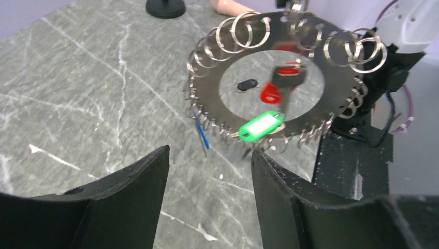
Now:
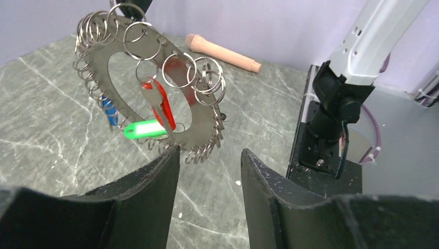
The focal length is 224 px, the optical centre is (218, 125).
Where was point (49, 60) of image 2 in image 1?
[73, 21]
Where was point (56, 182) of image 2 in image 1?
[102, 144]
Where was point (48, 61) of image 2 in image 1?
[72, 22]
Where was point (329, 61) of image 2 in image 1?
[375, 28]
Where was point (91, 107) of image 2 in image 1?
[123, 71]
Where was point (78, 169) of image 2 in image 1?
[120, 131]
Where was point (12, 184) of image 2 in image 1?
[62, 146]
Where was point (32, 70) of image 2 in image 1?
[58, 31]
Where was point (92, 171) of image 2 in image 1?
[133, 134]
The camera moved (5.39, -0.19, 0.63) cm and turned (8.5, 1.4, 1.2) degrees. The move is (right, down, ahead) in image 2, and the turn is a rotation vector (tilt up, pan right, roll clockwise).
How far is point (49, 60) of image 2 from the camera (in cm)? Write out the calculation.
In image 1: (73, 21)
Lens distortion: small
Corrected for the turn = (73, 21) rotated by (-8.5, -1.4, -1.2) degrees = (72, 61)
Disparity in x = 72 - 49 = 23 px
Pixels from centre = 72 - 218 = -146 px
Depth = (focal length * move right - pixels from centre * move ahead) / disparity = (224 * 5.39 - (-146) * 0.63) / 23 = (1207.36 - (-91.98)) / 23 = 1299.34 / 23 = 56.5 cm
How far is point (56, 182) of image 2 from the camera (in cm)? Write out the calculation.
In image 1: (102, 144)
Lens distortion: small
Corrected for the turn = (102, 144) rotated by (-8.5, -1.4, -1.2) degrees = (93, 181)
Disparity in x = 93 - 56 = 37 px
Pixels from centre = 93 - 218 = -125 px
Depth = (focal length * move right - pixels from centre * move ahead) / disparity = (224 * 5.39 - (-125) * 0.63) / 37 = (1207.36 - (-78.75)) / 37 = 1286.11 / 37 = 34.8 cm
